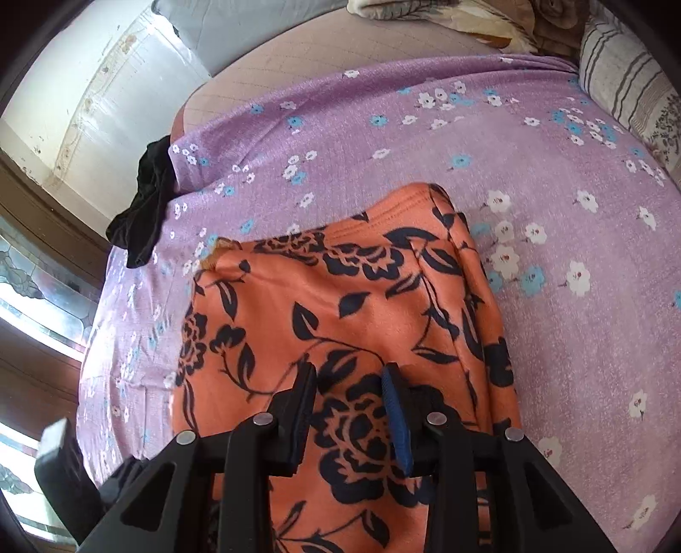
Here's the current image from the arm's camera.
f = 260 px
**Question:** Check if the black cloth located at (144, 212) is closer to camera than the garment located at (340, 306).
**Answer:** No

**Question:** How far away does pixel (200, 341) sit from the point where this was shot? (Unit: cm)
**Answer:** ~17.0 centimeters

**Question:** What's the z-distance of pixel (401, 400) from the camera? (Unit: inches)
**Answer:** ~3.5 inches

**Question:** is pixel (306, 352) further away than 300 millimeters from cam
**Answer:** No

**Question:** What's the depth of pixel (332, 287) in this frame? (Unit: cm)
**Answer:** ~16.1 centimeters

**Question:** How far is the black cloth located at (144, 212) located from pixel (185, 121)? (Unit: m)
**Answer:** ~0.231 meters

